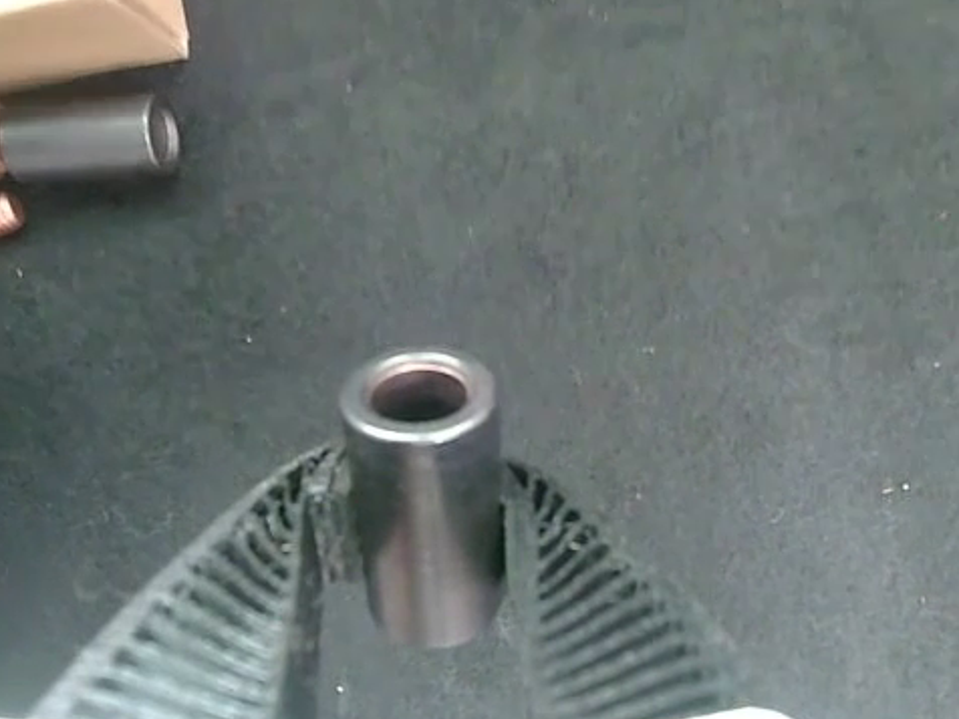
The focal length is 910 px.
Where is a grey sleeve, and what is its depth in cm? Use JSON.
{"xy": [420, 534], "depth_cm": 11.3}
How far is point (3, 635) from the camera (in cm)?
21.9
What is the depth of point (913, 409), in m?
0.200
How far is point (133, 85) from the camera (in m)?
0.217
